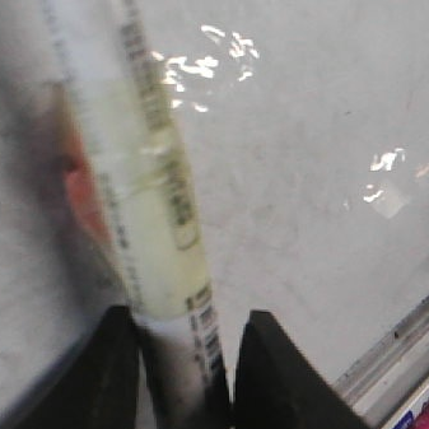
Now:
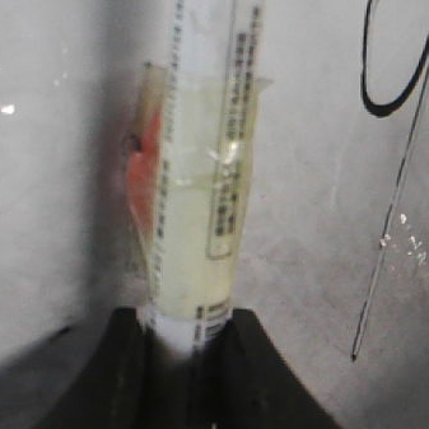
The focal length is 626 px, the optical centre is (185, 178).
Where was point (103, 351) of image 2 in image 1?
on the gripper
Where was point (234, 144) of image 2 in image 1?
moved
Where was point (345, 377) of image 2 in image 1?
[229, 253]
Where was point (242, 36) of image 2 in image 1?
moved
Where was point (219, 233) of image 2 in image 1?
moved
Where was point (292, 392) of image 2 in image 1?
on the gripper
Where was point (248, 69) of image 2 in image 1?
moved
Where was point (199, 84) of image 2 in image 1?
moved
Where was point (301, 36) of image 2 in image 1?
out of view
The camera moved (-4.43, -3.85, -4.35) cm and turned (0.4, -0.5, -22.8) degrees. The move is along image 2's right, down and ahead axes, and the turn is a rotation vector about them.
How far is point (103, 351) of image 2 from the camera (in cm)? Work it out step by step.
In image 1: it moves with the camera, so can't triangulate
Estimated depth ~ 9.4 cm
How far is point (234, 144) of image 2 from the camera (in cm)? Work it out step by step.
In image 1: it moved, so can't triangulate
Estimated depth ~ 9.7 cm
